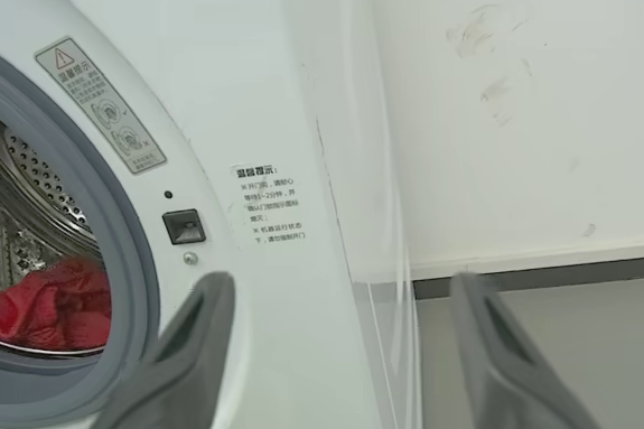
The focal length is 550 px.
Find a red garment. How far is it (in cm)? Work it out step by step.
Location: (50, 315)
Edges: (38, 271), (38, 348)
Size in pixels = 348 - 271 = 77 px
Physical size ~ 8.4 cm
Depth = focal length * physical size / size in pixels = 550 * 8.4 / 77 = 60.0 cm
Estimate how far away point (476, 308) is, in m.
0.10
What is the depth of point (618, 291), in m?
0.96
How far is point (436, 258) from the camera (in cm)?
101.1
